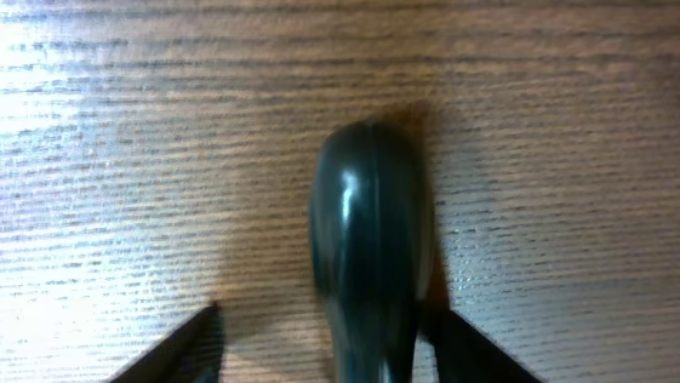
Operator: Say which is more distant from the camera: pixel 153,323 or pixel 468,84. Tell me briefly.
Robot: Probably pixel 153,323.
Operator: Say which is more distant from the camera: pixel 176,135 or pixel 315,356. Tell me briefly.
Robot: Probably pixel 315,356.
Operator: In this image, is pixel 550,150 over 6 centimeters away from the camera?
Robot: yep
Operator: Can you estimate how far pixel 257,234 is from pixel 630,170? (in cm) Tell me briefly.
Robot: ~8.2 centimeters
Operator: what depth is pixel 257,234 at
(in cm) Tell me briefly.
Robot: Roughly 8.8 centimeters.
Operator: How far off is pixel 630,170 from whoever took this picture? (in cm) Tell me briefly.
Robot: Maybe 8.4 centimeters.
